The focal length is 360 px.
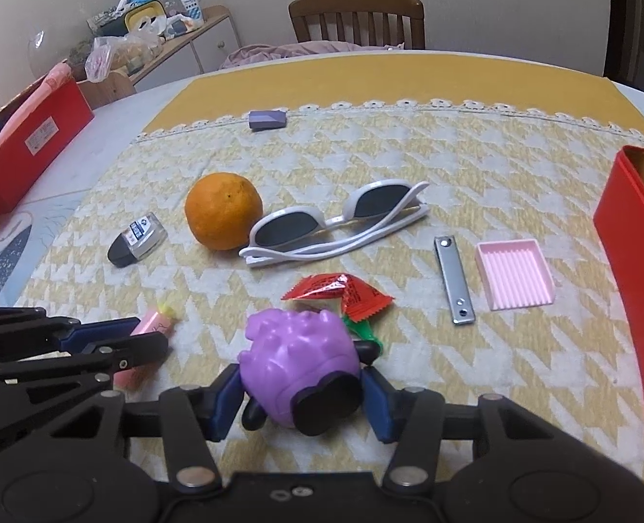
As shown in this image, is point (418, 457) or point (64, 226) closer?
point (418, 457)

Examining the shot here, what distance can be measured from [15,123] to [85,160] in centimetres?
15.7

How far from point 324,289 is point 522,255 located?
0.127 metres

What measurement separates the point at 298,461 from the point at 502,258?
0.165 m

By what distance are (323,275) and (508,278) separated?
111 millimetres

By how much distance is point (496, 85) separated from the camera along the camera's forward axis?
0.357 m

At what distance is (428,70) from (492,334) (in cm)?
36.0

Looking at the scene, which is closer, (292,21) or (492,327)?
(492,327)

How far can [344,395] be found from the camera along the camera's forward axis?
12.4 cm

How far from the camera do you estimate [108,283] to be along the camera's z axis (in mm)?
260

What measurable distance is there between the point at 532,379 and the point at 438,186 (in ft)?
0.513

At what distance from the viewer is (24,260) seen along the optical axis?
1.076ft

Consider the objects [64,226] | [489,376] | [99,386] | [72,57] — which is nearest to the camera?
[99,386]

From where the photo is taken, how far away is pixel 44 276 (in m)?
0.290

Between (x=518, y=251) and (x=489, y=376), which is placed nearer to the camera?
(x=489, y=376)

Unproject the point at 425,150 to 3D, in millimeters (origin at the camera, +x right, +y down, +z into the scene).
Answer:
(89, -95, 292)

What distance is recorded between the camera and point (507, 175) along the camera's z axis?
0.256 meters

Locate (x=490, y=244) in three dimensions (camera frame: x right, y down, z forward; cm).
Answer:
(10.4, -1.2, 20.6)

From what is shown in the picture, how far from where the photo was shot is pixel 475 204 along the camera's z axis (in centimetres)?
24.2

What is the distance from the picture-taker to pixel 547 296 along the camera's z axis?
18.4cm

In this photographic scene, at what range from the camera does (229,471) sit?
6.07 inches

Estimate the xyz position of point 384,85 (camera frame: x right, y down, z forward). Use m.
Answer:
(0.075, -0.207, 0.385)

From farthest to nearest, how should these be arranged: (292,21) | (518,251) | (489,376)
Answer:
(292,21)
(518,251)
(489,376)
